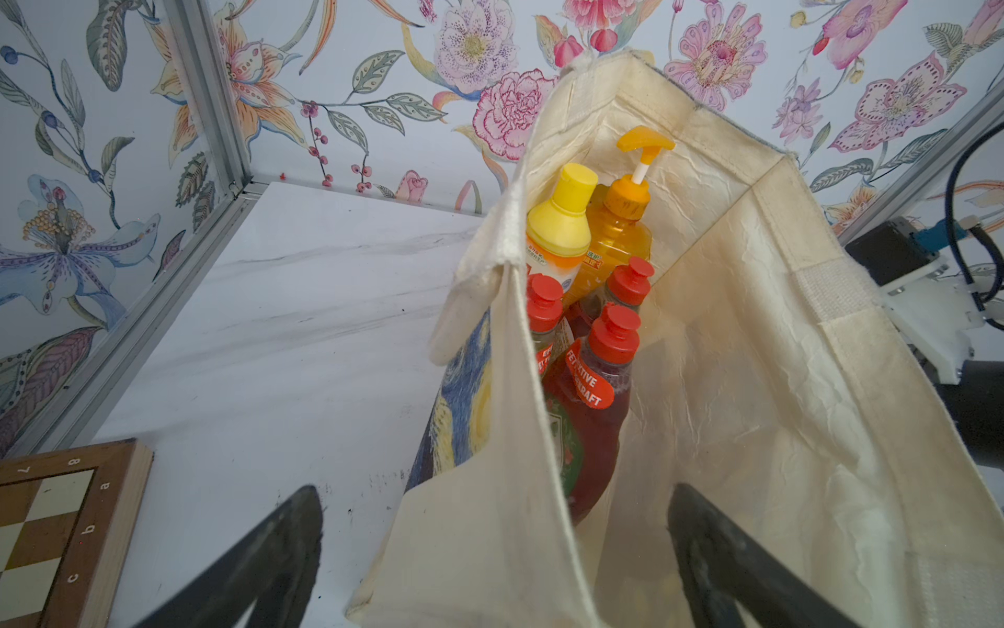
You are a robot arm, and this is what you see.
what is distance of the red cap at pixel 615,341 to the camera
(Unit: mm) around 209 mm
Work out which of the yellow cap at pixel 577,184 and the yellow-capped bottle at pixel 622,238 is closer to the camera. the yellow cap
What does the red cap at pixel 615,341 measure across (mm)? around 30 mm
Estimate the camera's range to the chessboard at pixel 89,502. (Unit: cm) around 24 cm
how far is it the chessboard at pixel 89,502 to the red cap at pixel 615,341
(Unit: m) around 0.36 m
